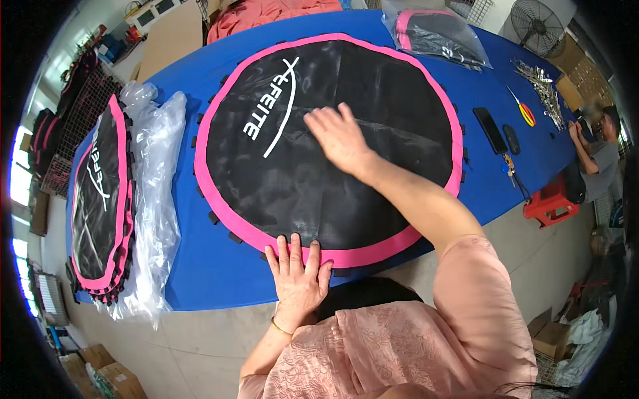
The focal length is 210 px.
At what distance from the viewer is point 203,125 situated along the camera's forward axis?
0.48m

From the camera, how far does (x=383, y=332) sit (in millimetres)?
220

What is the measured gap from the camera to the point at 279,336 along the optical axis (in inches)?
13.17

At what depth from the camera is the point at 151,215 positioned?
0.36 meters

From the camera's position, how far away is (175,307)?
363 mm

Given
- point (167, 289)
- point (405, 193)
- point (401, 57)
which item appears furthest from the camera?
point (401, 57)

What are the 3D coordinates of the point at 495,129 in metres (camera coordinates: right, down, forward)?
(0.548, -0.225, 0.472)

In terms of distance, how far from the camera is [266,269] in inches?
15.28

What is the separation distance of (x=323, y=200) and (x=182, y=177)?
37.8 cm

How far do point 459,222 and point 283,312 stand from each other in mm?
354

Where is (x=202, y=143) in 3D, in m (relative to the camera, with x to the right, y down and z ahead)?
(-0.335, -0.146, 0.462)

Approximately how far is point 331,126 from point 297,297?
0.34 metres

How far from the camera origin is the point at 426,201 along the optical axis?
0.30 m

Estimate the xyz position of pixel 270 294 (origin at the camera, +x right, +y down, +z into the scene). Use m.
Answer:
(-0.119, 0.204, 0.385)

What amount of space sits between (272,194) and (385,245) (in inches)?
10.23

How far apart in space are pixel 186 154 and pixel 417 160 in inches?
23.18

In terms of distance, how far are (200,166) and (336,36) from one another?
610 millimetres

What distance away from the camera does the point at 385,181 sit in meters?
0.35

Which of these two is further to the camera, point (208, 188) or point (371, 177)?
point (208, 188)

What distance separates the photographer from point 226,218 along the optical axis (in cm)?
40.6

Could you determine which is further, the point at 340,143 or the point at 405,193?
the point at 340,143

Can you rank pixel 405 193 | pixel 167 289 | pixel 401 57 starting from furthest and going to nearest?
pixel 401 57
pixel 167 289
pixel 405 193
